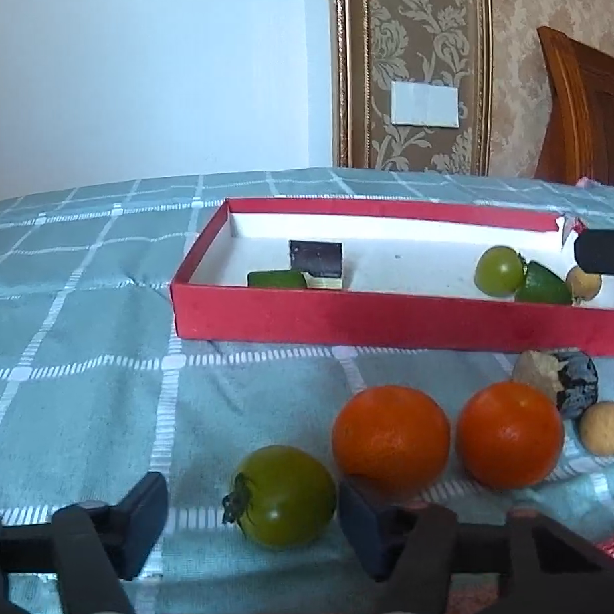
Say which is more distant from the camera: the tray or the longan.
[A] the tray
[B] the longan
[A]
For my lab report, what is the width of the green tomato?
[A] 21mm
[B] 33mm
[B]
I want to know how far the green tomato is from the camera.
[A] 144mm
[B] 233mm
[A]
